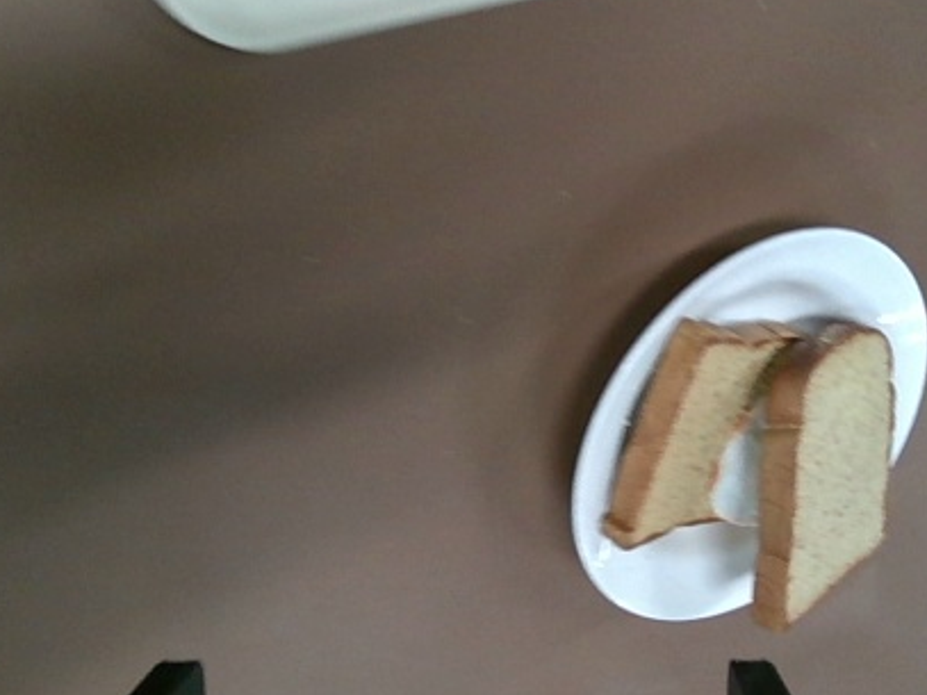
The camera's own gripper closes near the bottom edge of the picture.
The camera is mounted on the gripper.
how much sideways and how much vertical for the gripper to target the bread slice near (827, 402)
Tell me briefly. Move the gripper 15.2cm to the right and 1.4cm up.
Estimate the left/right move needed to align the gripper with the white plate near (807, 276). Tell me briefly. Roughly 14.5cm to the right.
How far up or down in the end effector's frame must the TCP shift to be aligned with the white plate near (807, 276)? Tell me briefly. Go 7.2cm up.
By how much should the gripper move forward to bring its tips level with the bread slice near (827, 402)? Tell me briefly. 25.1cm ahead.
